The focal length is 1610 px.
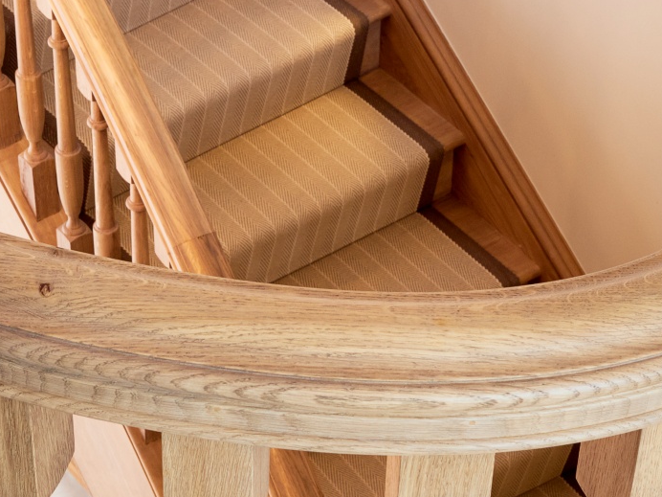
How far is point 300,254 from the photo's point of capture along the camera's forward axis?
4.20 metres

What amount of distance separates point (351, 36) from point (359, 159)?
35cm

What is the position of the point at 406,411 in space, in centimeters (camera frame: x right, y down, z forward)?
(3, 7, 75)

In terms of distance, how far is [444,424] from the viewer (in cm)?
77

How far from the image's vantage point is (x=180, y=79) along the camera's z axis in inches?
162

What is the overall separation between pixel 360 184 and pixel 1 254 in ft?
11.3

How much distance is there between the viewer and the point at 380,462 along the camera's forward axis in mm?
3926

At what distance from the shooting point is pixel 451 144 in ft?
14.0

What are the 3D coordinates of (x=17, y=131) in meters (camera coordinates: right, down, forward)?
(-0.71, -0.26, 3.60)

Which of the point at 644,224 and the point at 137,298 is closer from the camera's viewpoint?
the point at 137,298

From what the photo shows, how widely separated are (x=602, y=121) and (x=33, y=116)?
134cm

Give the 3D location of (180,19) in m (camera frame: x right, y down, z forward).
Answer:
(-0.41, -0.62, 4.32)

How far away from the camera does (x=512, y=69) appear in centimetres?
412

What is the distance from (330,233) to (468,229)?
38 centimetres

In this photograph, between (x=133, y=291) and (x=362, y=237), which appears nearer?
(x=133, y=291)

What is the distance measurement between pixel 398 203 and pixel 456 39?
462 mm

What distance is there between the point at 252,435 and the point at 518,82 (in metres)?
3.43

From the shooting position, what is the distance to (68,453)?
2.78 ft

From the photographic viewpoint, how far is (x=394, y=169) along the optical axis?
4207 millimetres

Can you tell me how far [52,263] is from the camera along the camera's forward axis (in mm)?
755
